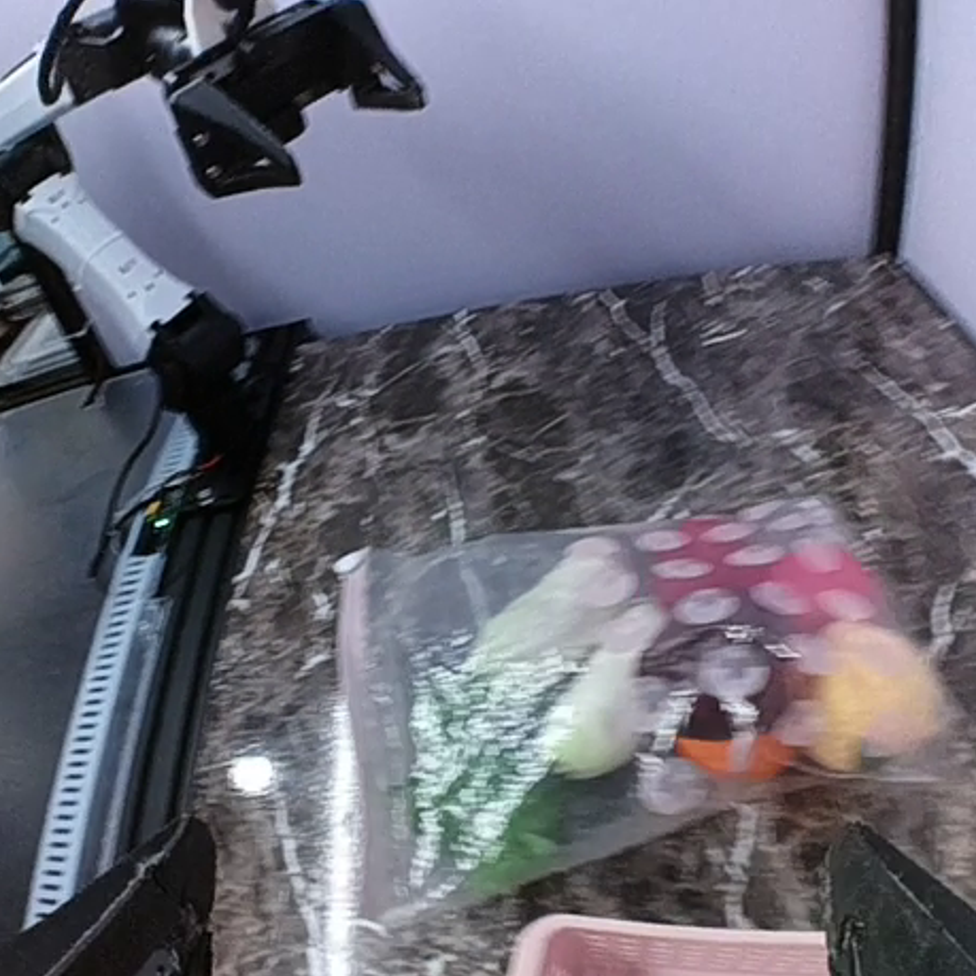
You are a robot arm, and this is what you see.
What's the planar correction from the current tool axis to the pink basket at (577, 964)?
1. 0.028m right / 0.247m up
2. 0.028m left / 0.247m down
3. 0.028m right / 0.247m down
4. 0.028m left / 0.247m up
3.
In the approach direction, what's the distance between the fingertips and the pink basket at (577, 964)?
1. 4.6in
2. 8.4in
1.
